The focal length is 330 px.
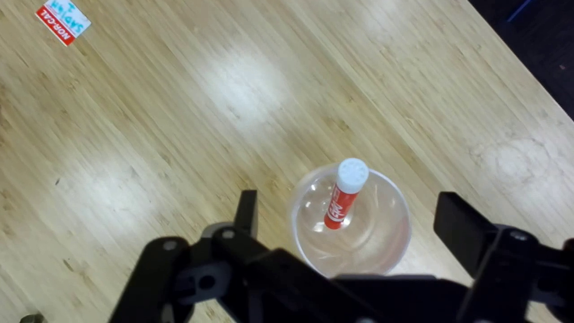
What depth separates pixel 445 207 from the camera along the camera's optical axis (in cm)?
15.1

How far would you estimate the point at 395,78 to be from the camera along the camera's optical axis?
355mm

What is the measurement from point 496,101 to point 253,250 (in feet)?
1.177

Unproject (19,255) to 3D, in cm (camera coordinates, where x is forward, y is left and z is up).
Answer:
(35.2, 28.6, -9.8)

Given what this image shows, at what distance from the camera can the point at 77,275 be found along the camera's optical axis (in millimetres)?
351

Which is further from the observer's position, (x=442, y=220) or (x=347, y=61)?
(x=347, y=61)

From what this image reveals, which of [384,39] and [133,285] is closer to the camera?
[133,285]

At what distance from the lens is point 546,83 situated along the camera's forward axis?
114.4cm

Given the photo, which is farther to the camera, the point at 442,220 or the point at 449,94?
the point at 449,94

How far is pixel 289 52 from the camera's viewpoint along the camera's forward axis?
354 mm

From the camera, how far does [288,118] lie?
0.353 meters

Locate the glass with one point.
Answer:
(378,233)

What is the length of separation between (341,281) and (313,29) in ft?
1.042

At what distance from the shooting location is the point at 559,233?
1.161ft

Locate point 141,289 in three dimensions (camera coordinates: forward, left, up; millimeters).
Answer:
(88, 39, -34)

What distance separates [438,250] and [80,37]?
17.58 inches

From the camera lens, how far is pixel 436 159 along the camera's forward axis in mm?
354

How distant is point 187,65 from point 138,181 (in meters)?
0.134
